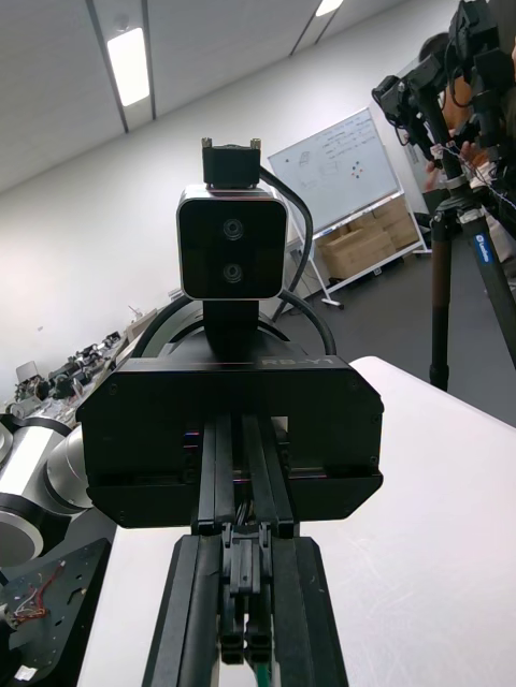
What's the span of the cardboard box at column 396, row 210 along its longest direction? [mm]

359 mm

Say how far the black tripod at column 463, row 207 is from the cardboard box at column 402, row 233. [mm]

4258 mm

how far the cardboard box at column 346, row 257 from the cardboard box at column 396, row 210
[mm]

779 mm

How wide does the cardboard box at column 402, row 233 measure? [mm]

287 mm

